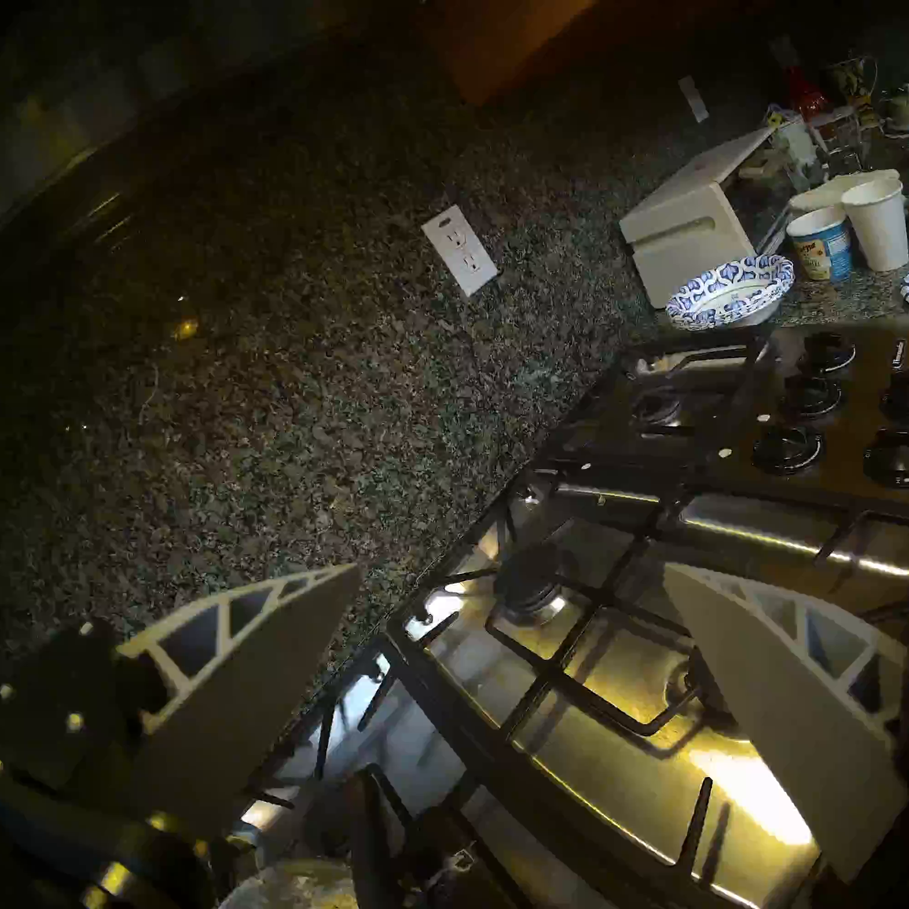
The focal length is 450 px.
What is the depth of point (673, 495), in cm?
43.1
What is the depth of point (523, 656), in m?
0.37
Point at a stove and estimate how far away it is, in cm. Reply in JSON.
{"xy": [540, 696], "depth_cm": 34.2}
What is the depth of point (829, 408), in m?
0.41
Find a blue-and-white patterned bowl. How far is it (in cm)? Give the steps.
Position in the image: (748, 276)
Edge pixels: (667, 314), (793, 272)
Size in pixels = sqrt((793 - 667)^2 + (314 - 272)^2) = 133 px
Physical size: about 17.6 cm
Distance from the camera = focal length * physical size / size in pixels = 450 * 17.6 / 133 = 59.5 cm
